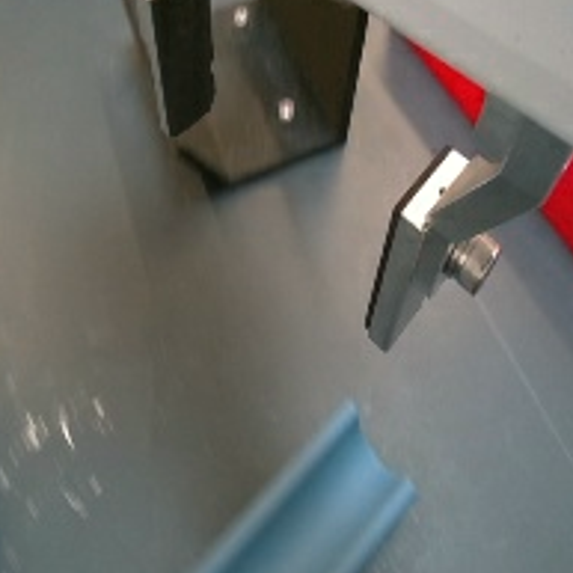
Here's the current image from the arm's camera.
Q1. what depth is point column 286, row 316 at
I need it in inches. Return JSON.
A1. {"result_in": 9.3}

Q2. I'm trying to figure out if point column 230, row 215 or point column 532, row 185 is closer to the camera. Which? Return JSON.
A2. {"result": "point column 532, row 185"}

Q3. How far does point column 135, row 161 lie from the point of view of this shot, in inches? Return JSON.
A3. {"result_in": 10.7}

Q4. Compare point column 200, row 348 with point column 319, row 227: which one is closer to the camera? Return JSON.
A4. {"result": "point column 200, row 348"}

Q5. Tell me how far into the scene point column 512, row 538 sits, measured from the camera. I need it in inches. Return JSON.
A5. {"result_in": 7.9}

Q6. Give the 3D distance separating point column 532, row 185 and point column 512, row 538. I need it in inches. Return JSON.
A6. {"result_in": 6.0}

